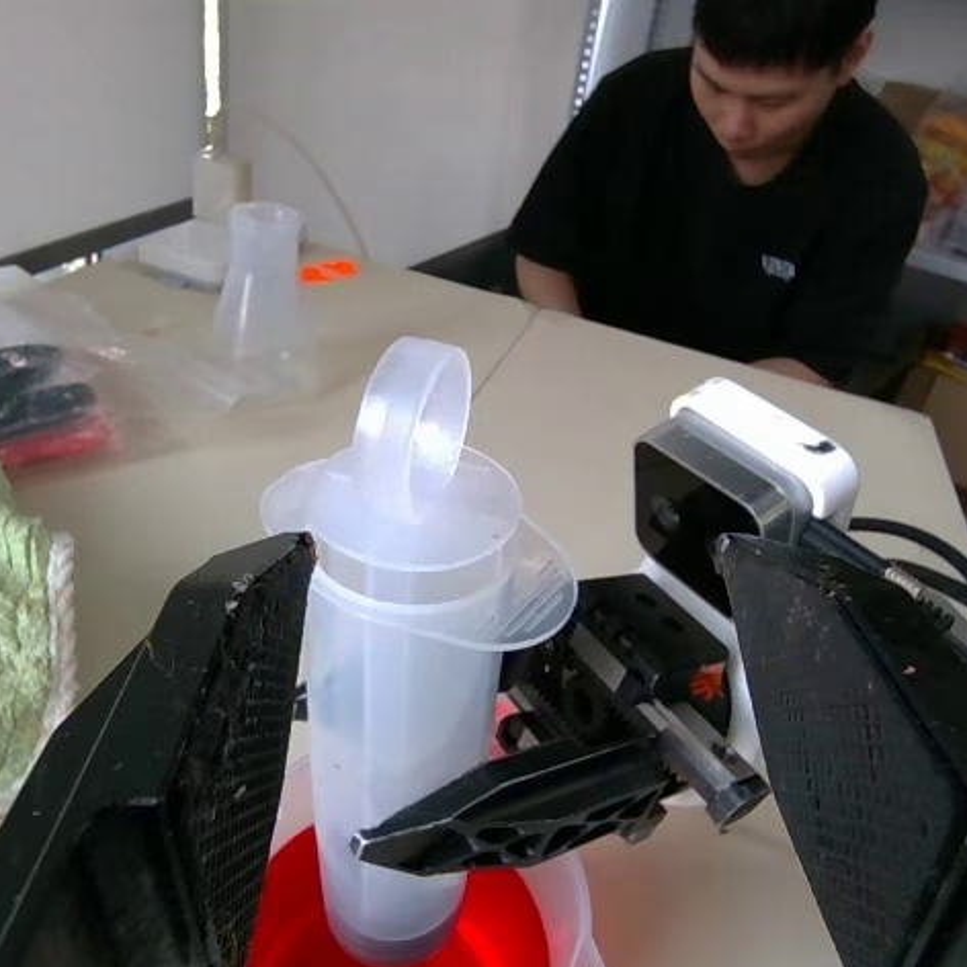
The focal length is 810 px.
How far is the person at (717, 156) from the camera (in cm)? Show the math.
True size ≈ 43.2 cm
Edge pixels: (575, 117), (923, 213)
Apparent size = √((923 - 575)² + (213 - 117)²) = 361 px
Distance = focal length · true size / apparent size = 810 · 43.2 / 361 = 96.9 cm
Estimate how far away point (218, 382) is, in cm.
51.9
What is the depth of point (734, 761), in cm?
18.5
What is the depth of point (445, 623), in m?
0.140
